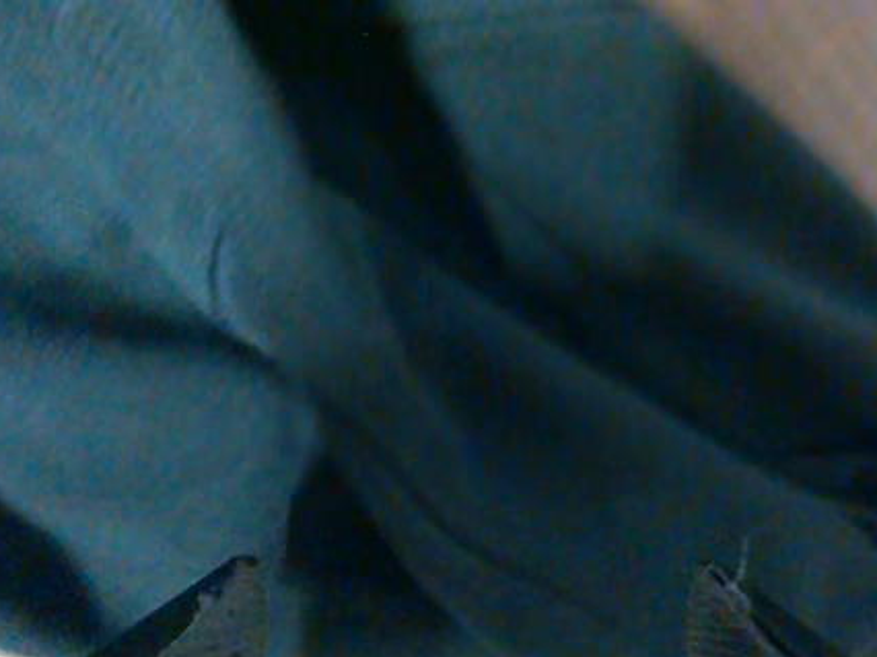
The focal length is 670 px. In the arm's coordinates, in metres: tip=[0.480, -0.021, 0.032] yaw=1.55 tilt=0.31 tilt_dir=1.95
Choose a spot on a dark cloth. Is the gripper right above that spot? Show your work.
Dark cloth: at (505, 371)
Where the gripper would land: (418, 482)
Offset right in the image ≈ 0.018 m
Offset up in the image ≈ 0.022 m
Image right, in the arm's axes = (cos(yaw), sin(yaw)) = (cos(1.55), sin(1.55)) = (0.021, 1.000)
Image up, in the arm's axes = (-sin(yaw), cos(yaw)) = (-1.000, 0.021)
Move = offset right × image right + offset up × image up = 0.018 × (0.021, 1.000) + 0.022 × (-1.000, 0.021) = (-0.022, 0.018) m
Target = tip + move = (0.480, -0.021) + (-0.022, 0.018) = (0.458, -0.003) m
Distance to move = √((-0.022)² + 0.018²) = 0.028 m
Lined up (within 0.02 m)? 0.028 ≥ 0.02, so no
